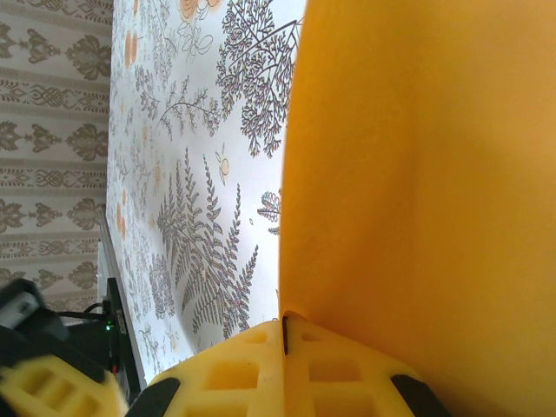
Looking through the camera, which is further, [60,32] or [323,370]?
[60,32]

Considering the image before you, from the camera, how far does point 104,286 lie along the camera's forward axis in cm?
59.0

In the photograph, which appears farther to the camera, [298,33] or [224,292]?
[224,292]

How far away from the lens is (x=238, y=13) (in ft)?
0.452

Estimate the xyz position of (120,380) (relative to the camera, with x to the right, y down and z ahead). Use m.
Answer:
(-0.179, 0.192, 0.374)

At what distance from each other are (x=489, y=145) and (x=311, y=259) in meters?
0.055

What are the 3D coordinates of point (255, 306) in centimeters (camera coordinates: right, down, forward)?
(-0.9, 3.8, 13.0)

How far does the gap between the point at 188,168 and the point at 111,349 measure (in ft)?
1.025

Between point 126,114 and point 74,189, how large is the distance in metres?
0.324

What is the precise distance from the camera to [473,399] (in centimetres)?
6.1

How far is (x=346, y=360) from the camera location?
70 mm

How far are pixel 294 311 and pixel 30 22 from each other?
61.5cm

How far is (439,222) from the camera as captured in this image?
0.066 metres

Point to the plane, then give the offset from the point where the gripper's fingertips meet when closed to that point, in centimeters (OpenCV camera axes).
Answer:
(417, 174), offset (2.7, -4.3, -2.3)

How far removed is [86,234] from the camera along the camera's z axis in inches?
26.20

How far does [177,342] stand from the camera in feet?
0.729

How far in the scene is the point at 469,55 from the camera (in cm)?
6.1

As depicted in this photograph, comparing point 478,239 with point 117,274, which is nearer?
point 478,239
